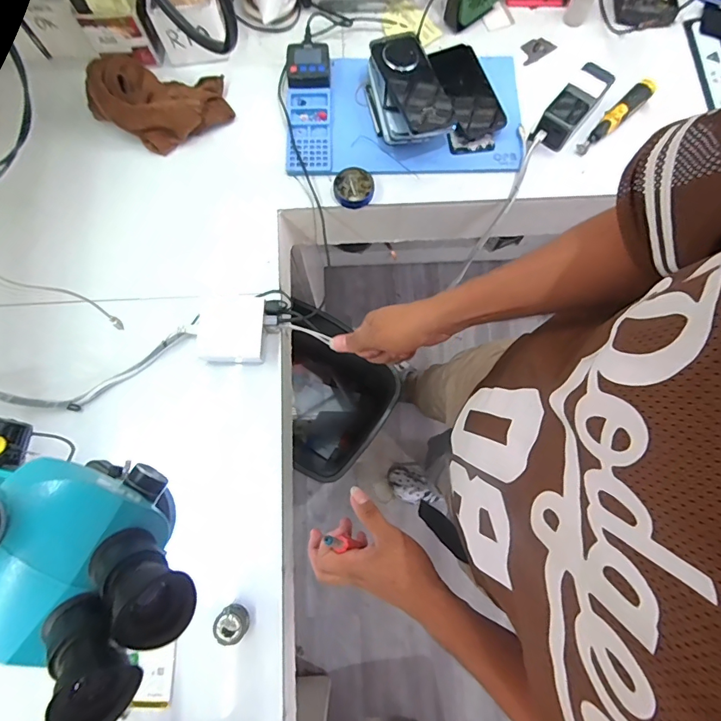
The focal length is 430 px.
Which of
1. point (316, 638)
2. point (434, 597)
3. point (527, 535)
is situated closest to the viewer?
point (527, 535)

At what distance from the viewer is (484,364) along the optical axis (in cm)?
64.0

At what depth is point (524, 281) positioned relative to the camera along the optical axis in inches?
16.57

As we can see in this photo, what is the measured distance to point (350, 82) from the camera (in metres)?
0.696

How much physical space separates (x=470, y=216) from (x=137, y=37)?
22.90 inches

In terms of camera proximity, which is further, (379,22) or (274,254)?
(379,22)

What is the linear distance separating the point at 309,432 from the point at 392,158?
801 millimetres

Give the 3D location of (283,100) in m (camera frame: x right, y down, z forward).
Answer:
(-0.124, -0.416, 0.687)

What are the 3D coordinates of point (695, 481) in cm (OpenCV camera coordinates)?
(12.9, 4.7, 16.5)

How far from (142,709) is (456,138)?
2.880 ft

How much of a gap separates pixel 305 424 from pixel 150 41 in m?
0.937

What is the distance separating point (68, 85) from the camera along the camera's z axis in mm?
731

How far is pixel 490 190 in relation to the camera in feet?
2.218

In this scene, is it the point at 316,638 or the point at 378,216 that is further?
the point at 316,638

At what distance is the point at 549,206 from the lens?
27.27 inches

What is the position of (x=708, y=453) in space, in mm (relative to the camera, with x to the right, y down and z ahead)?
(132, 35, 163)

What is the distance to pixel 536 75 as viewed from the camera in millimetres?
704

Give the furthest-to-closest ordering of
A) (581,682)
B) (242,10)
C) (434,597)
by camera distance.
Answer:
(242,10)
(434,597)
(581,682)

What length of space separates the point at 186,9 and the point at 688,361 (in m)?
0.795

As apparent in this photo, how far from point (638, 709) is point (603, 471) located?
0.312ft

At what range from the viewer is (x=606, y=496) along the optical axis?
207 millimetres

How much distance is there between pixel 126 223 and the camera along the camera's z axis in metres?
0.682

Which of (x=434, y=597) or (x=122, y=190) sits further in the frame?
(x=122, y=190)
